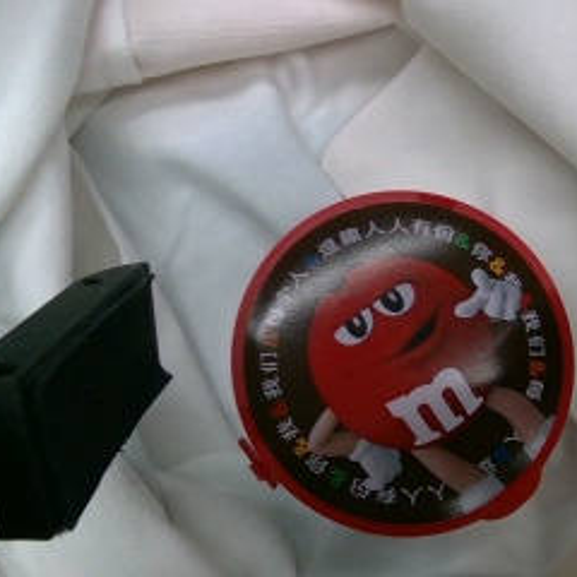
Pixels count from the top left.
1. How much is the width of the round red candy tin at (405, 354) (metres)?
Best guess: 0.063m.
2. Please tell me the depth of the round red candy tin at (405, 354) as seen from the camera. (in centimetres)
Maybe 9.5cm.
